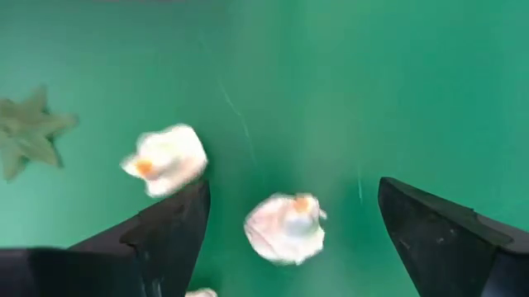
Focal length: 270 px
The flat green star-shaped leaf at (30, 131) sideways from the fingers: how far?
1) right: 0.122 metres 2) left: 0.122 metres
2)
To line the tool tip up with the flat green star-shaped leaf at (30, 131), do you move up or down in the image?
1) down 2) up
2)
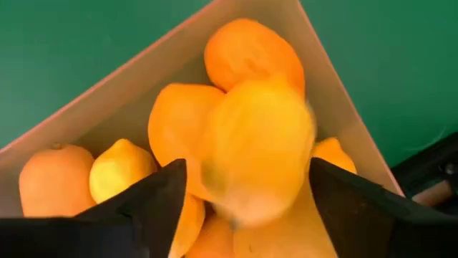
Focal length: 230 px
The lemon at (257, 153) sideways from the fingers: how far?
right: 0.004 metres
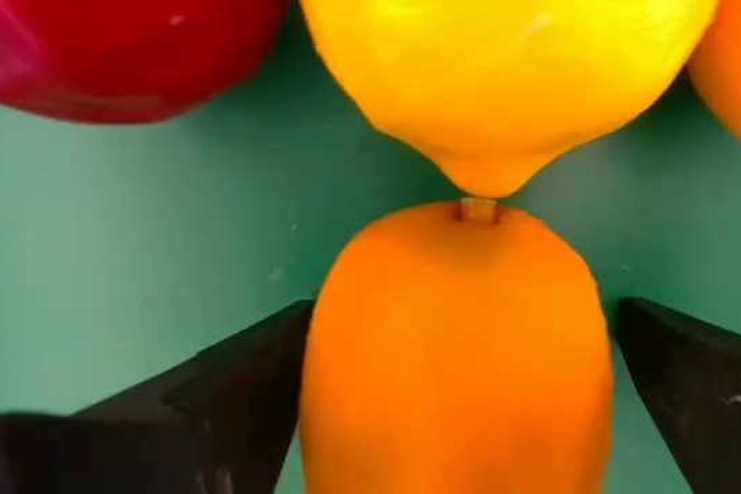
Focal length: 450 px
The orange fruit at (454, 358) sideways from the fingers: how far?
left: 0.005 metres
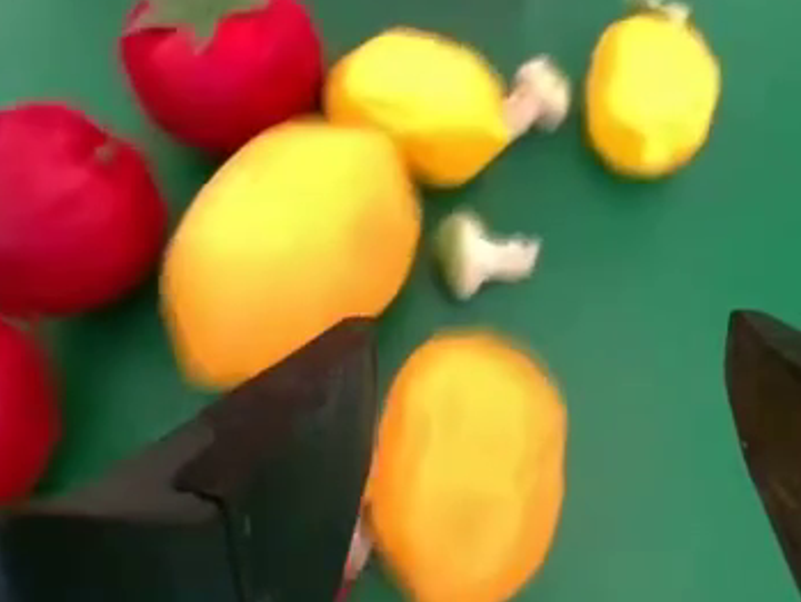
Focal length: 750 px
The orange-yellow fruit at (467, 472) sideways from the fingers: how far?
left: 0.011 metres
